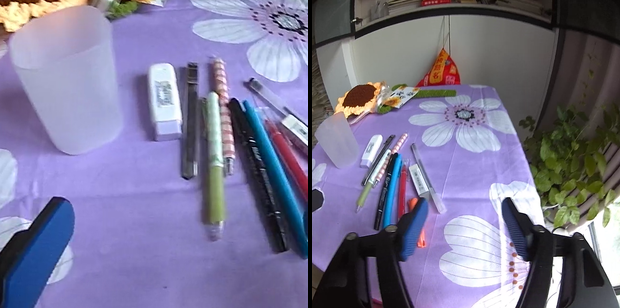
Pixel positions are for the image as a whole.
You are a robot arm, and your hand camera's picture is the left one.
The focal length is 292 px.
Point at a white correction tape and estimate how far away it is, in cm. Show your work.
Position in the image: (164, 101)
Endpoints: (148, 103), (180, 99)
Span in the image = √((180 - 148)² + (103 - 99)²) = 32 px
True span ≈ 2.6 cm
Depth = focal length · true span / span in the image = 292 · 2.6 / 32 = 23.7 cm
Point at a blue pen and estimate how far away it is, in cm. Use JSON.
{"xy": [277, 175], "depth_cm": 21.0}
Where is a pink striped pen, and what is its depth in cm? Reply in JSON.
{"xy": [224, 113], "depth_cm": 24.7}
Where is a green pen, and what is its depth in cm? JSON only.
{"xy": [213, 170], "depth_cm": 21.3}
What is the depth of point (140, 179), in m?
0.214
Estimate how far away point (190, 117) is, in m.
0.249
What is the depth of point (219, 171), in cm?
21.2
